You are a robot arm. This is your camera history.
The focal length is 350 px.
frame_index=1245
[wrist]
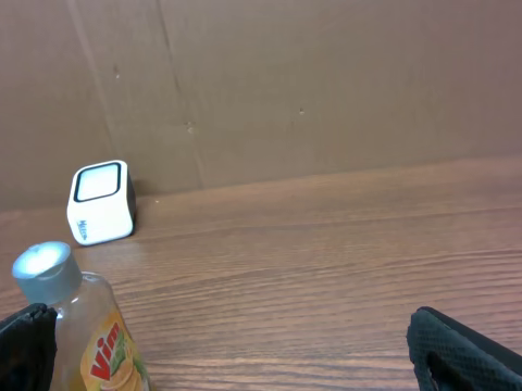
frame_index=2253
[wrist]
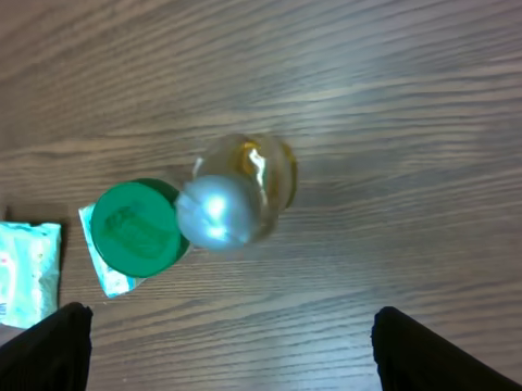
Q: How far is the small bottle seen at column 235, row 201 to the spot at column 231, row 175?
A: Approx. 1.3 centimeters
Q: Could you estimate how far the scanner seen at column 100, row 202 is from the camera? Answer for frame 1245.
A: Approx. 50.8 centimeters
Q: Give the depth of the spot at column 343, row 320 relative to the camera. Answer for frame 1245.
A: Approx. 32.7 centimeters
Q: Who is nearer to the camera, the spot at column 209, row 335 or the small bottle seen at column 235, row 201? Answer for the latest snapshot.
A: The small bottle seen at column 235, row 201
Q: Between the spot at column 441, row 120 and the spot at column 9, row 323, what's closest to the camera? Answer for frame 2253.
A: The spot at column 441, row 120
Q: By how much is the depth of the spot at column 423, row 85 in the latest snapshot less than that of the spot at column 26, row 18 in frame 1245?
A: 27.4 centimeters
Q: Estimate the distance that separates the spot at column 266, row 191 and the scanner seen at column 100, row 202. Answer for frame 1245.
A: Approx. 26.3 centimeters
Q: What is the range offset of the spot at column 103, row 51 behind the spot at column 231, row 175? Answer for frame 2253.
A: Approx. 15.9 centimeters
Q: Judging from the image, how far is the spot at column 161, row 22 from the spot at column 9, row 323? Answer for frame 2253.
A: Approx. 32.5 centimeters
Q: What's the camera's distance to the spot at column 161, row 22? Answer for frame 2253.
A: Approx. 28.9 centimeters
